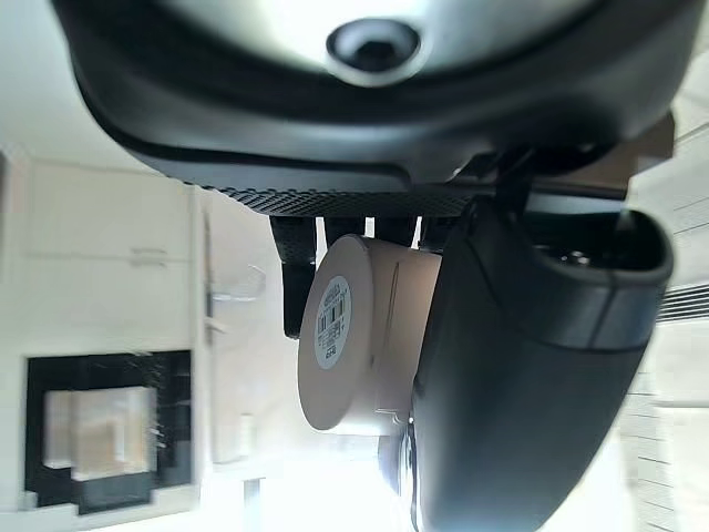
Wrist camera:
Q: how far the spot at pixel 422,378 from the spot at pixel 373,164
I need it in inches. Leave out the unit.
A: 2.1
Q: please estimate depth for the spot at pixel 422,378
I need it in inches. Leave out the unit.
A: 3.4
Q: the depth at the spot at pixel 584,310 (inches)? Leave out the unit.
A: 2.3
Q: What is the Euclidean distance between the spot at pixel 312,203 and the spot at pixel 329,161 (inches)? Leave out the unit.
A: 2.1
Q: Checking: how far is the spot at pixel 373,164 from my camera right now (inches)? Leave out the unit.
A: 2.5
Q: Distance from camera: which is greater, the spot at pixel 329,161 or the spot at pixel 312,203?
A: spot at pixel 312,203
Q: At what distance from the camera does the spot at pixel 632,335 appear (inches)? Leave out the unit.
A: 2.4
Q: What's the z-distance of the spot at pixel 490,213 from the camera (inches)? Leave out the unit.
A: 2.6
